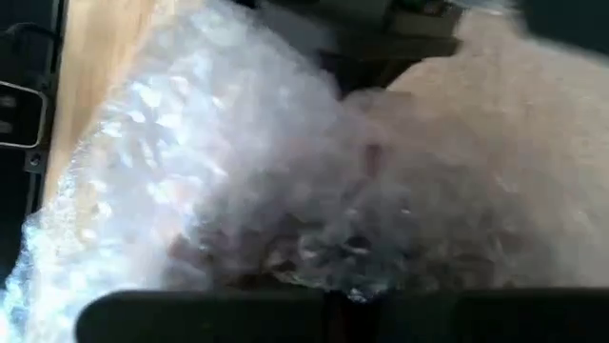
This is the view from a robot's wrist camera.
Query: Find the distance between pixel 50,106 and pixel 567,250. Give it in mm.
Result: 315 millimetres.
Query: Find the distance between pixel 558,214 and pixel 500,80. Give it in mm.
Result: 64 millimetres.
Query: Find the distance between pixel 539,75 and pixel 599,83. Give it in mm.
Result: 20 millimetres.
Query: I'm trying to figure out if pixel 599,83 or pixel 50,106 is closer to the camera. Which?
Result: Pixel 599,83.
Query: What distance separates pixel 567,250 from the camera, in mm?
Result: 126 millimetres.
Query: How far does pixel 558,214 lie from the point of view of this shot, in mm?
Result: 129 millimetres.
